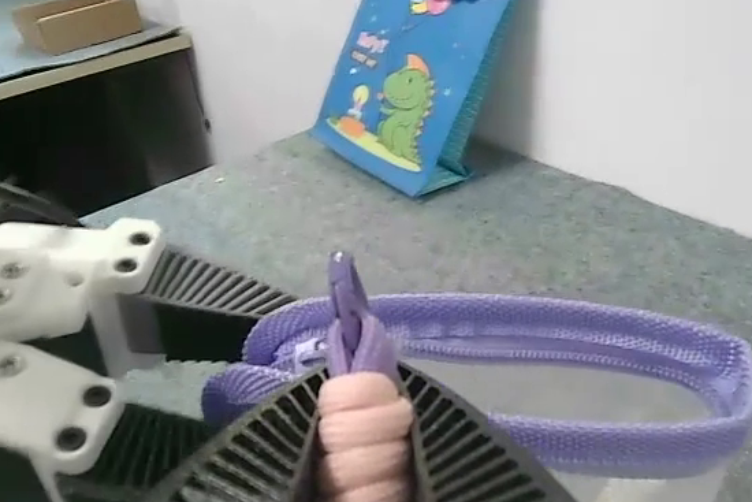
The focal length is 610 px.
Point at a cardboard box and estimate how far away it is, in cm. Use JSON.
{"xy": [78, 19], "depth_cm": 110.1}
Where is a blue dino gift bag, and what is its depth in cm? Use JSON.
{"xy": [423, 58], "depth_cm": 61.0}
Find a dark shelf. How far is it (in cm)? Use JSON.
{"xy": [100, 112], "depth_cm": 130.4}
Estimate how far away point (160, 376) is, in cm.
43.6
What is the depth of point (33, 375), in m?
0.127
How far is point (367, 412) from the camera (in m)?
0.109
